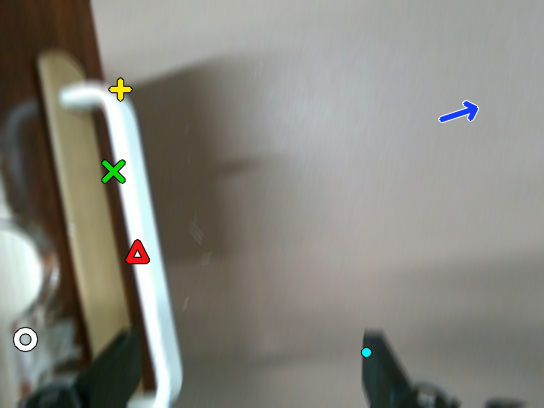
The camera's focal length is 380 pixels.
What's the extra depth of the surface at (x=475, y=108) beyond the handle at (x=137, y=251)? about 9.5 cm
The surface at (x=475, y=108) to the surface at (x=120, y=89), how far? about 30.4 cm
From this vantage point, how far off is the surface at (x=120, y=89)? about 35.6 cm
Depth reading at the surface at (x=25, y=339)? about 14.5 cm
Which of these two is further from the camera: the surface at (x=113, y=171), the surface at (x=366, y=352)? the surface at (x=113, y=171)
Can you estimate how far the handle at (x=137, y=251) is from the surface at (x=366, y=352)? about 10.6 cm
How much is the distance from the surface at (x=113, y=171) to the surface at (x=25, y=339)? about 8.3 cm
